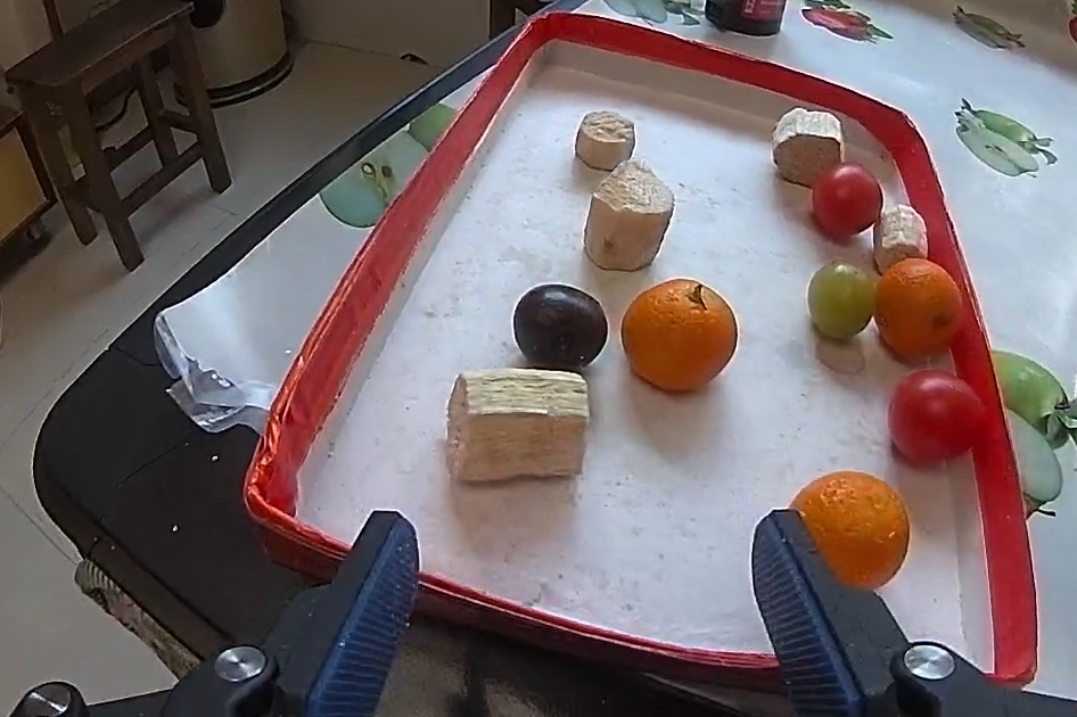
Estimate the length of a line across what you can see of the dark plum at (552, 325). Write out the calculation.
True span ≈ 2.9 cm
Edges: (513, 323), (607, 330)
Span in the image = √((607 − 513)² + (330 − 323)²) = 94 px
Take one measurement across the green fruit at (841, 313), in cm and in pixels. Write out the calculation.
True span ≈ 2.9 cm
Edges: (841, 263), (841, 343)
Span in the image = 343 − 263 = 80 px
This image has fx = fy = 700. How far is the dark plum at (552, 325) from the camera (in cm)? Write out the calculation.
Distance from the camera = focal length × true span ÷ span in the image = 700 × 2.9 ÷ 94 = 21.6 cm
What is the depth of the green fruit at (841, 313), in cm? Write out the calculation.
Distance from the camera = focal length × true span ÷ span in the image = 700 × 2.9 ÷ 80 = 25.4 cm
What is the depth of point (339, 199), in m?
0.26
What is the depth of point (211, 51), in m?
1.65
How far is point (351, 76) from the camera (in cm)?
188.3
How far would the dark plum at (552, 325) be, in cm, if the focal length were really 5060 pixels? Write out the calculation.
Distance from the camera = focal length × true span ÷ span in the image = 5060 × 2.9 ÷ 94 = 156.1 cm
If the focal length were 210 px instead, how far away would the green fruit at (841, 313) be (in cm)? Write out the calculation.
Distance from the camera = focal length × true span ÷ span in the image = 210 × 2.9 ÷ 80 = 7.6 cm
